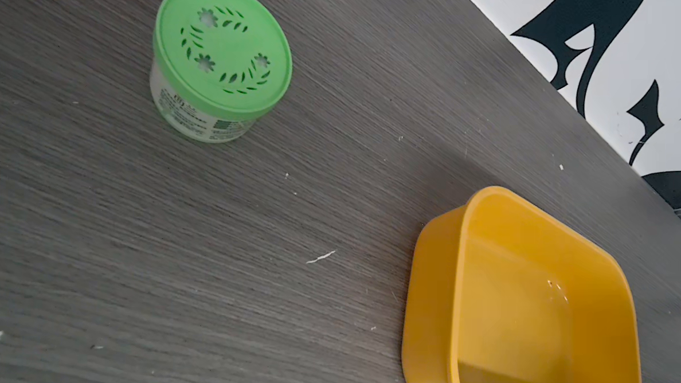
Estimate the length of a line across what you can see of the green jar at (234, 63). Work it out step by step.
Actual span ≈ 6.9 cm
Edges: (153, 56), (292, 68)
Span in pixels = √((292 - 153)² + (68 - 56)²) = 140 px
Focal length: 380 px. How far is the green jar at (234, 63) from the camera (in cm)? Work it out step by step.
Depth = focal length × actual span / span in pixels = 380 × 6.9 / 140 = 18.7 cm
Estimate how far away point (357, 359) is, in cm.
26.2
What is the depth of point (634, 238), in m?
0.576
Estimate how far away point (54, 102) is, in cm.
19.3
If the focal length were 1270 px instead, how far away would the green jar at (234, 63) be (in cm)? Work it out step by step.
Depth = focal length × actual span / span in pixels = 1270 × 6.9 / 140 = 62.6 cm
